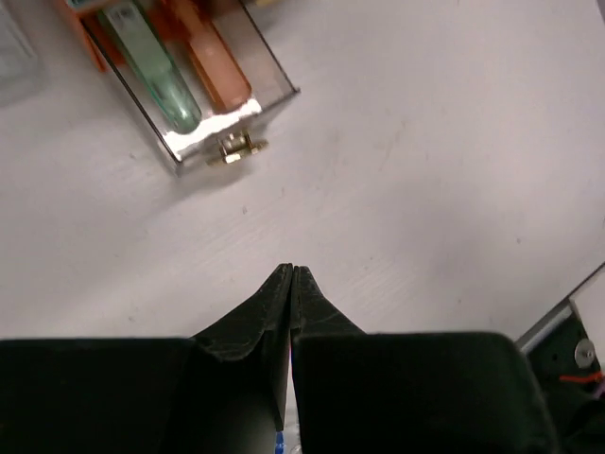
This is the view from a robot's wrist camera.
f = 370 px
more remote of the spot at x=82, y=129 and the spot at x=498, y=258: the spot at x=498, y=258
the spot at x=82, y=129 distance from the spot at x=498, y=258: 13.9 inches
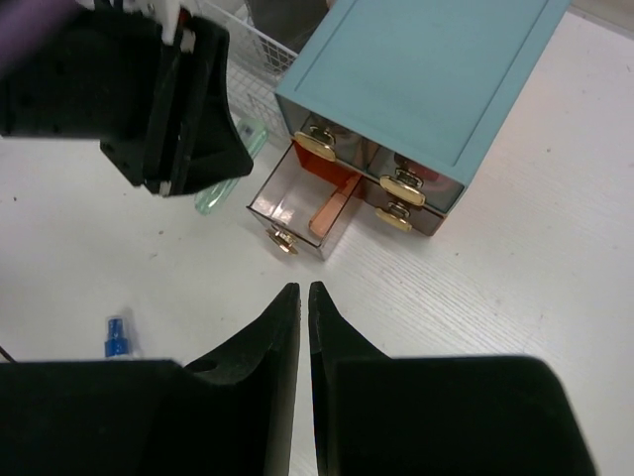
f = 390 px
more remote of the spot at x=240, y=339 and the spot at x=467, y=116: the spot at x=467, y=116
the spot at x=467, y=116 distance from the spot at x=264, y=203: 9.3 inches
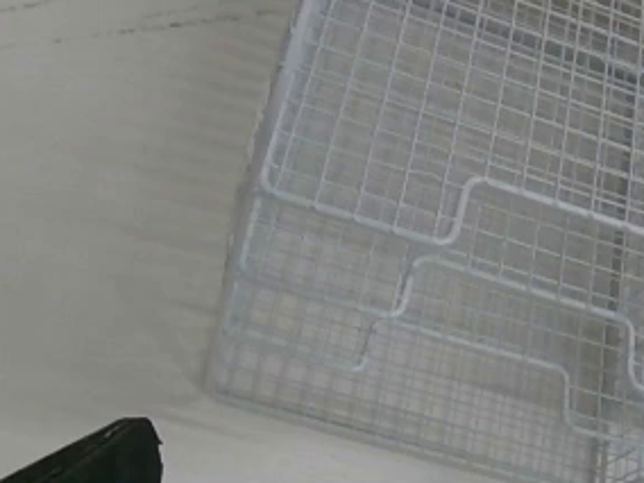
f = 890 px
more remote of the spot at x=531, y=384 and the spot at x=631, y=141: the spot at x=631, y=141
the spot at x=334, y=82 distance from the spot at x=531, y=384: 8.5 inches
